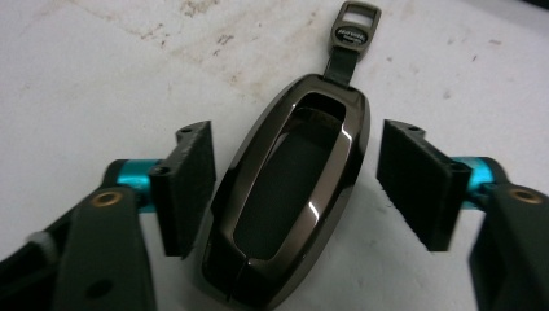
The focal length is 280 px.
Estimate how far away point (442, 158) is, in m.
0.071
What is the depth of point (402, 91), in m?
0.130
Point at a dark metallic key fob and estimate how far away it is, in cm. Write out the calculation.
Location: (282, 195)
Edge pixels: (253, 127), (354, 181)
Apparent size = √((354 − 253)² + (181 − 127)²) = 115 px
Physical size ≈ 4.0 cm
Distance from the camera = focal length × physical size / apparent size = 280 × 4.0 / 115 = 9.7 cm
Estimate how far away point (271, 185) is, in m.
0.095
